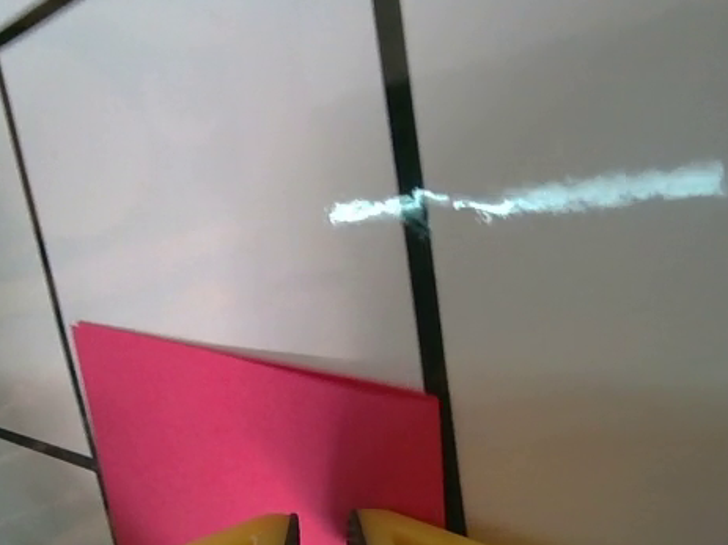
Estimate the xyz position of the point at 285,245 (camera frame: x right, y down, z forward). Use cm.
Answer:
(-1.2, -0.4, 9.3)

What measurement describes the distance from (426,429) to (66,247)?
0.09 meters

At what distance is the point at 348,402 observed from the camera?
3.62 inches

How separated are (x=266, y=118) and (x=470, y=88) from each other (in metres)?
0.03

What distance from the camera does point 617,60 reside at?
0.06 m

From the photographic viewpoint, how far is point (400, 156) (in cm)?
7.9

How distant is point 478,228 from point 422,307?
0.52 inches

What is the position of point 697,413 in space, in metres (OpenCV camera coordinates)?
(0.034, 0.015, 0.066)

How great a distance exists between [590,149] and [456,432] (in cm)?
3.9

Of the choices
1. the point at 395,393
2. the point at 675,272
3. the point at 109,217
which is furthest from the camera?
the point at 109,217

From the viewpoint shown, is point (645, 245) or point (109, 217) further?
point (109, 217)

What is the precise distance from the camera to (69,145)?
122mm

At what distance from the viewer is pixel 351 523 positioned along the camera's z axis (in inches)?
3.35

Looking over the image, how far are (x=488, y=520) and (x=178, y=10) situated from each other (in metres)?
0.09

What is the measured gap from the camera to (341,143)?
84 mm

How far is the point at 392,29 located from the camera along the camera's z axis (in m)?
0.08

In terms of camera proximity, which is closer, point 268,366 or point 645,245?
point 645,245

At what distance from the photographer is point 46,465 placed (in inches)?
6.50

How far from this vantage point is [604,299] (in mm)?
69

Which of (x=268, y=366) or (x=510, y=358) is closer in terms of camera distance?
(x=510, y=358)

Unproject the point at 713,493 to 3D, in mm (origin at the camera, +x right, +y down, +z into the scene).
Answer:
(36, 23, 66)

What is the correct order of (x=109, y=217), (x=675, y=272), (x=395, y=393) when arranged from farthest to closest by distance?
(x=109, y=217) → (x=395, y=393) → (x=675, y=272)

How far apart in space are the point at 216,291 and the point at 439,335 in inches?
1.68
